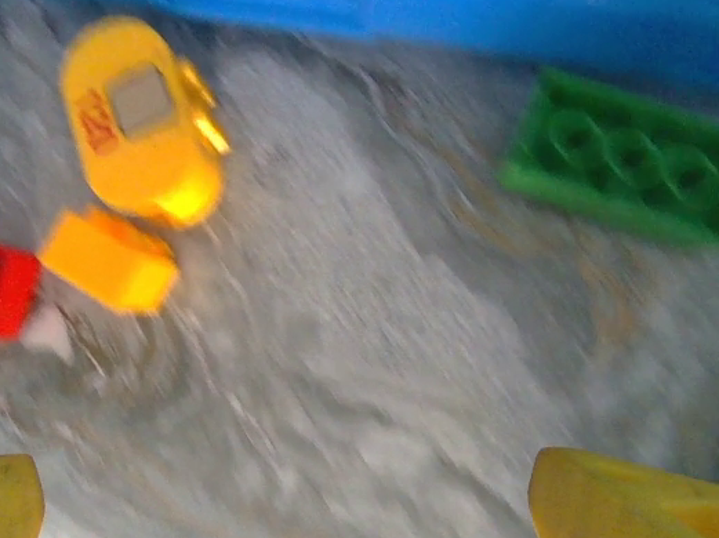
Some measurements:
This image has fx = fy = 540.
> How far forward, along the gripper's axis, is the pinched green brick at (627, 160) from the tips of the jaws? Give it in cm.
8.7 cm
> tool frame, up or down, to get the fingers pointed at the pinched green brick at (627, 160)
up
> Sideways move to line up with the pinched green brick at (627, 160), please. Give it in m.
0.102 m right
